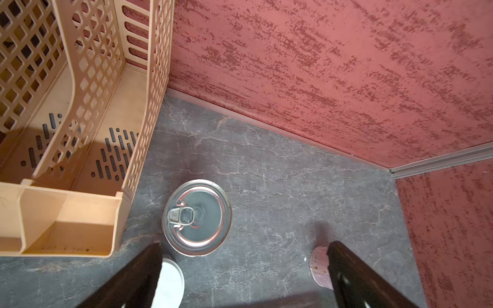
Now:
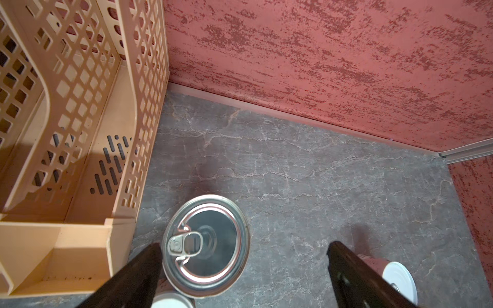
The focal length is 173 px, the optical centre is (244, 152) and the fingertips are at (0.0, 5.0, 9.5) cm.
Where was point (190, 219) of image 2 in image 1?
[185, 197]
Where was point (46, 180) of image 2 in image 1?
[60, 159]
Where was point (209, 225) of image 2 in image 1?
[200, 204]
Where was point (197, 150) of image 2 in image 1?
[189, 148]
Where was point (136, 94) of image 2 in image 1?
[148, 96]
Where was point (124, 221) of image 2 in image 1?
[127, 198]
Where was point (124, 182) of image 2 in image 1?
[131, 165]
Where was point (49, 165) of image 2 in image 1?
[65, 146]
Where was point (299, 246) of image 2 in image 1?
[271, 236]
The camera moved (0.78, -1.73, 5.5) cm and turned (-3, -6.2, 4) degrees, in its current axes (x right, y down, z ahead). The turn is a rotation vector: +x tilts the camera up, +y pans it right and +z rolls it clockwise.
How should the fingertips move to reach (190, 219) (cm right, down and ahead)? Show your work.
In image 1: (185, 197)
Lens distortion: small
Without the rotation = (185, 197) rotated by (3, 6.2, -4) degrees = (209, 189)
Disparity in y = 189 - 219 = -30 px
Pixels from centre = 189 - 152 = 37 px
Depth = (focal length * move down - pixels from centre * move ahead) / disparity = (173 * (-1.73) - 37 * 5.5) / (-30) = (-299.29 - 203.5) / (-30) = -502.79 / (-30) = 16.8 cm
Right of the camera ~ -5.3 cm
Down from the camera ~ 6.0 cm
From the fingertips = (right, down, depth) - fingertips = (-5.3, 6.0, 16.8) - (0.0, 5.0, 9.5) = (-5.3, 1.0, 7.3) cm
Would the fingertips close on that exact spot? no
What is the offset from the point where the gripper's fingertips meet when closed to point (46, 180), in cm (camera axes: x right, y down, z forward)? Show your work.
In image 1: (60, 159)
Lens distortion: small
Without the rotation = (60, 159) rotated by (3, 6.2, -4) degrees = (97, 161)
Disparity in x = 97 - 46 = 51 px
Pixels from centre = 97 - 244 = -147 px
Depth = (focal length * move right - pixels from centre * move ahead) / disparity = (173 * 0.78 - (-147) * 5.5) / 51 = (134.94 - (-808.5)) / 51 = 943.44 / 51 = 18.5 cm
Right of the camera ~ -21.3 cm
Down from the camera ~ 2.8 cm
From the fingertips = (right, down, depth) - fingertips = (-21.3, 2.8, 18.5) - (0.0, 5.0, 9.5) = (-21.3, -2.2, 9.0) cm
Would the fingertips close on that exact spot? no
